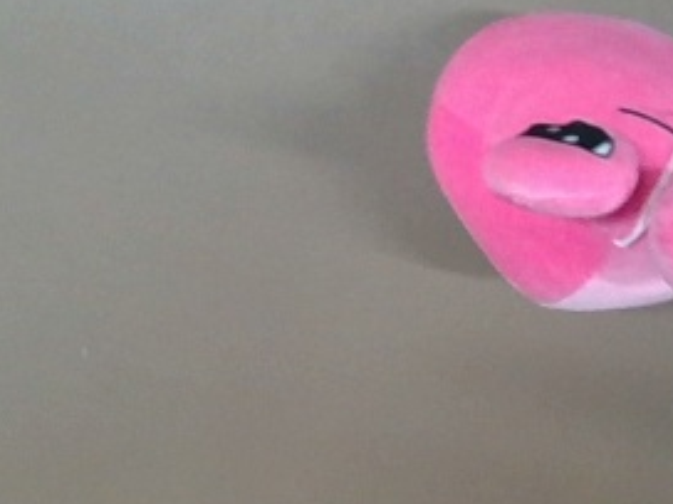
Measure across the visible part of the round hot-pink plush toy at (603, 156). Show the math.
True size ~ 14.7 cm
Edge pixels: (600, 307), (606, 18)
Size in the image = sqrt((606 - 600)**2 + (307 - 18)**2) = 289 px
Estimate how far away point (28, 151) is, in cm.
59.6
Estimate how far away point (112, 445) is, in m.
0.642
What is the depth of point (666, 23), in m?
0.544
